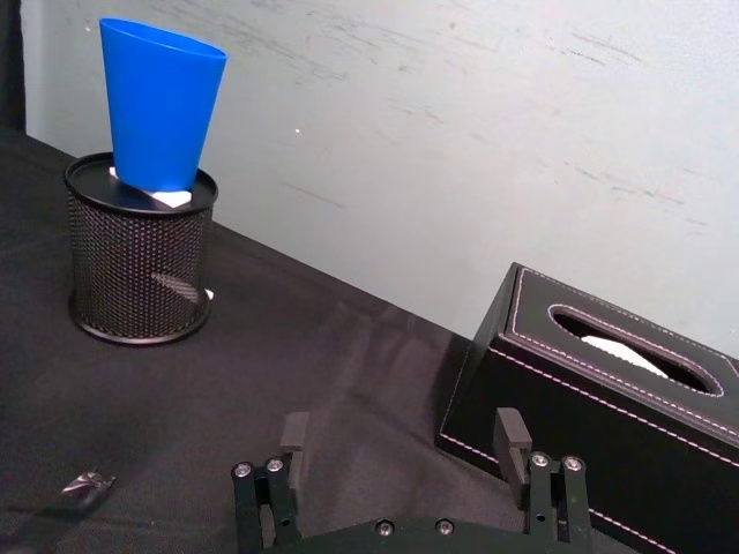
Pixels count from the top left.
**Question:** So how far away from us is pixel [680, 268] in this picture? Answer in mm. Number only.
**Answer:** 615

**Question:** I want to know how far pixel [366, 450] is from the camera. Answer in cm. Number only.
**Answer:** 27.5

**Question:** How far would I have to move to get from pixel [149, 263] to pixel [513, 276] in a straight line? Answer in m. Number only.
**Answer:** 0.250

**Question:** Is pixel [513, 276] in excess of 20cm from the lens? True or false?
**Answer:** True.

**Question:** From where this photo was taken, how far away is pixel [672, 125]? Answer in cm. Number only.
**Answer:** 55.6

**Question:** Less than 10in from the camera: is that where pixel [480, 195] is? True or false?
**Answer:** False.

